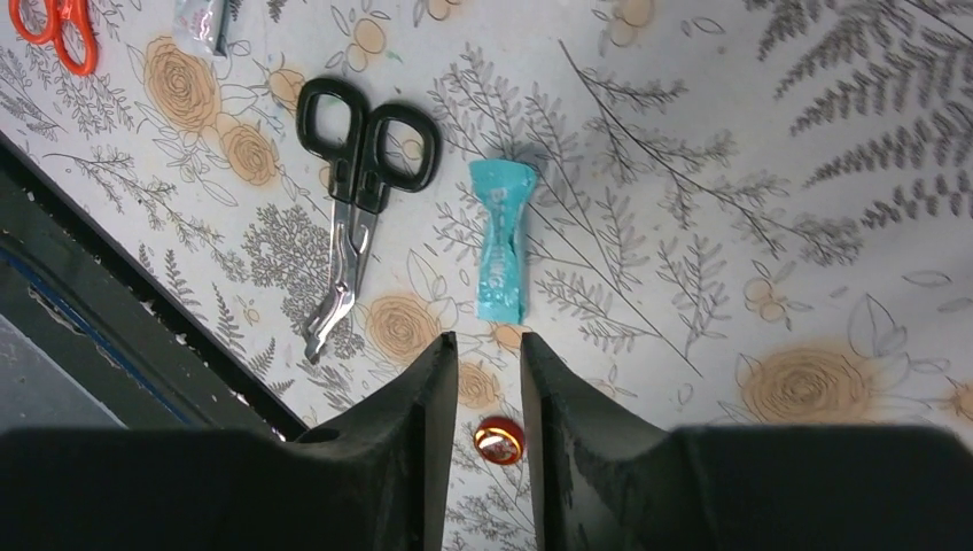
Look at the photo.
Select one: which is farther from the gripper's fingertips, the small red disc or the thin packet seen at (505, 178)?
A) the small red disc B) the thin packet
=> A
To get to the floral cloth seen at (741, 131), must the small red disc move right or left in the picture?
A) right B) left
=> A
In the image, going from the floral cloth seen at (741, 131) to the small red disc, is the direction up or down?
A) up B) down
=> B
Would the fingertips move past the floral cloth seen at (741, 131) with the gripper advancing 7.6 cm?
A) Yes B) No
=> A
